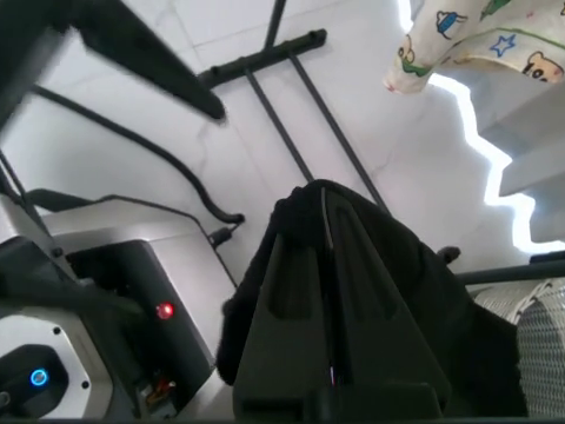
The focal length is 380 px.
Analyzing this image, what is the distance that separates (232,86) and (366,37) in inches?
17.49

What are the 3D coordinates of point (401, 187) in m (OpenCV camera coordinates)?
(0.326, -0.066, 1.043)

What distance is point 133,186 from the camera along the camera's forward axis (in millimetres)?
874

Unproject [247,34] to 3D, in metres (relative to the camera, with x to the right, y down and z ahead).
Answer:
(-0.095, -0.482, 1.034)

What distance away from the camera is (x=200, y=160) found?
3.045ft

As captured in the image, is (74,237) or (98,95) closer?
(74,237)

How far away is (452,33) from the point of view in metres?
0.335

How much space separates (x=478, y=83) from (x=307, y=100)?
1.613ft

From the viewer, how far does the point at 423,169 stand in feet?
3.500

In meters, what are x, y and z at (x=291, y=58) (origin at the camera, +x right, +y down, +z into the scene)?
(0.023, -0.423, 1.050)

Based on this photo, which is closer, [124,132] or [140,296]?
[140,296]

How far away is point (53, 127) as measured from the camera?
2.818ft

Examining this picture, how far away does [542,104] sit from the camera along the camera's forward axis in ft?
3.043

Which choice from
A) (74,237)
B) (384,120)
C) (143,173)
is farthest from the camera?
(384,120)

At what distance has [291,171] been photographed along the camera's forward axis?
0.987 metres

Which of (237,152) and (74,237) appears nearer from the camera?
(74,237)

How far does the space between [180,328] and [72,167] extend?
1.564ft

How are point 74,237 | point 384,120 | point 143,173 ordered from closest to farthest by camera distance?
point 74,237 → point 143,173 → point 384,120

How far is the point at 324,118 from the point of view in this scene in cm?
104.2

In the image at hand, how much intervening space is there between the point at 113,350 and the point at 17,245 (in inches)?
5.87

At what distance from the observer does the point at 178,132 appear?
92.8 centimetres

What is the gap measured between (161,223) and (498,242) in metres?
0.906

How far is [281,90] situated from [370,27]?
0.358 meters
